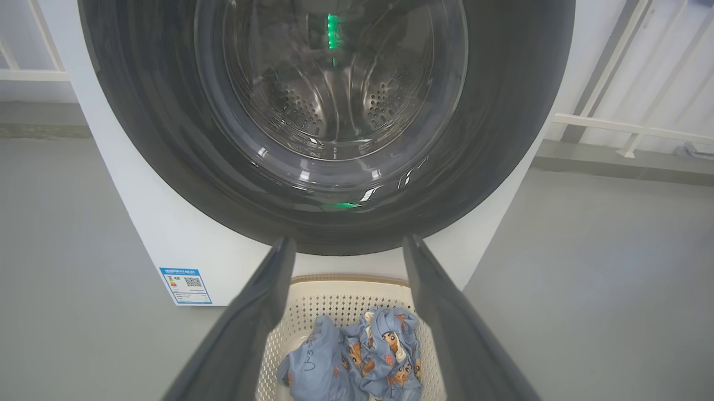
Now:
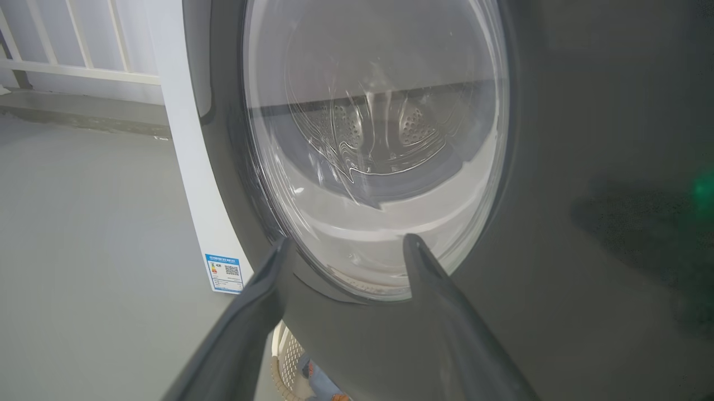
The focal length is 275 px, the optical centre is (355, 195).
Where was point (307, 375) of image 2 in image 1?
[286, 385]
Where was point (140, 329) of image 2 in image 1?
[98, 357]
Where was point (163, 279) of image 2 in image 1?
[120, 297]
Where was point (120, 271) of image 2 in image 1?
[70, 294]
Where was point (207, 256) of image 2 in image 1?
[162, 269]
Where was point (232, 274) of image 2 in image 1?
[194, 285]
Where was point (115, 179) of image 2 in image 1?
[58, 191]
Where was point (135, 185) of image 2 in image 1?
[81, 196]
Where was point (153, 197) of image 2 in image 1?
[103, 208]
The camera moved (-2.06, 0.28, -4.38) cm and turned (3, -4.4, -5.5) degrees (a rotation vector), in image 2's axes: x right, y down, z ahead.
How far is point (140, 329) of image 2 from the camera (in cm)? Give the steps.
Match in image 1: (98, 357)
Lens distortion: too large to triangulate
Depth ≈ 51.0 cm
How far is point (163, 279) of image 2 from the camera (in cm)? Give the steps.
Match in image 1: (120, 297)
Lens distortion: too large to triangulate
Depth ≈ 61.0 cm
